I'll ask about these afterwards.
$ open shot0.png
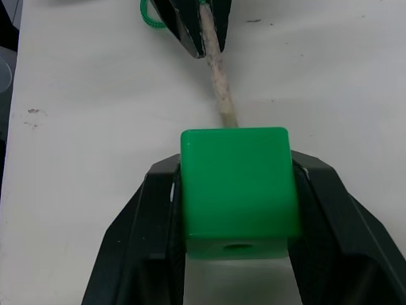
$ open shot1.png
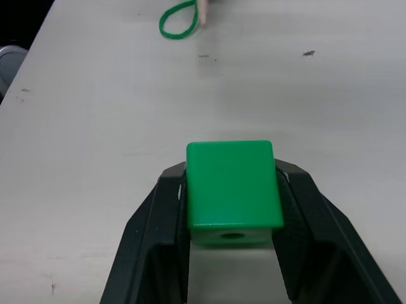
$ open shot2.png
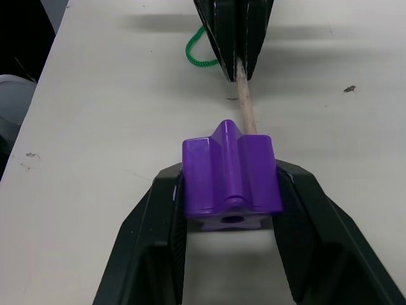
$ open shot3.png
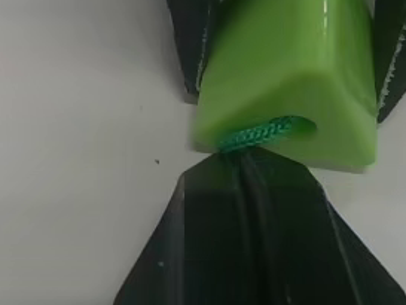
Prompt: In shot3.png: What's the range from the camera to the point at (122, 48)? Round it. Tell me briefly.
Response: I'd estimate 0.12 metres.

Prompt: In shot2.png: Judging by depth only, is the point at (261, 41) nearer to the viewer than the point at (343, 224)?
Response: no

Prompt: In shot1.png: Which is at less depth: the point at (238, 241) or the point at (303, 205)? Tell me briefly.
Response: Should be the point at (303, 205).

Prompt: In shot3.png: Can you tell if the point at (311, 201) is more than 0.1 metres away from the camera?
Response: no

